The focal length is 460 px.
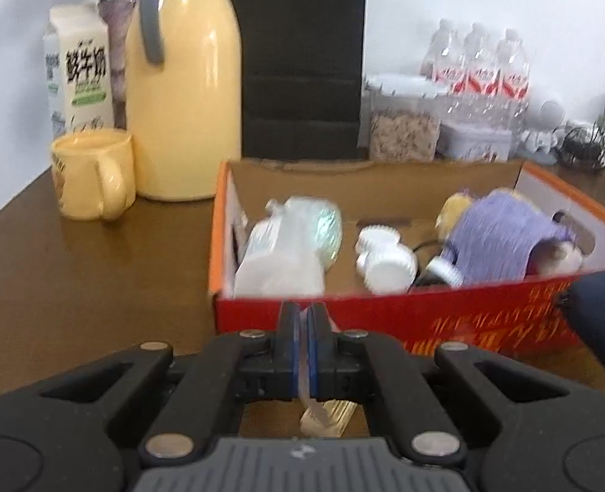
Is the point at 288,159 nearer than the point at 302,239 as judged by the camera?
No

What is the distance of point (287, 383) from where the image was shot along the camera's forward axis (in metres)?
0.099

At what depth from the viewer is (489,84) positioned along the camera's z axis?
0.679 m

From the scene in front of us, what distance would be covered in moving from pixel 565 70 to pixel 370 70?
1.309ft

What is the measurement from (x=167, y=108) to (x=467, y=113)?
482 mm

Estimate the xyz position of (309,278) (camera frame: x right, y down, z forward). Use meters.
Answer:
(0.004, 0.019, 0.270)

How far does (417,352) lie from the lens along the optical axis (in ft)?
0.842

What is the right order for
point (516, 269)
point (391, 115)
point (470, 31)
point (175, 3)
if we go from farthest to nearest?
point (470, 31) > point (391, 115) > point (175, 3) > point (516, 269)

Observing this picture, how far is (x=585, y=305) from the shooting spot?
0.664 ft

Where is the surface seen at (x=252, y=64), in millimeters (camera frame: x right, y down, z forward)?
(-70, -248, 589)

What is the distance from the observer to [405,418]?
7.0 centimetres

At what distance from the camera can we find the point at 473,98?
0.683m

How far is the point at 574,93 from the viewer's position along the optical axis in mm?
746

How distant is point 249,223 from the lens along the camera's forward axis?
0.451 m

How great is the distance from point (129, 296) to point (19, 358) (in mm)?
105

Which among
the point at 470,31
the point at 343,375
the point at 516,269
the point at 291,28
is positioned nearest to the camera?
the point at 343,375

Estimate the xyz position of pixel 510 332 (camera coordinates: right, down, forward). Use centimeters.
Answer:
(13.0, 5.6, 26.2)

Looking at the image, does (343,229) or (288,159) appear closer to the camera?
(343,229)

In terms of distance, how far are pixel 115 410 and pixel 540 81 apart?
2.895 ft

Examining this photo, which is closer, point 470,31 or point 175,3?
point 175,3

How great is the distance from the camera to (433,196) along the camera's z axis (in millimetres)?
464

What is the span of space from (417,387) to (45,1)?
0.809m

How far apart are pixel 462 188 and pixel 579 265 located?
15.7 cm
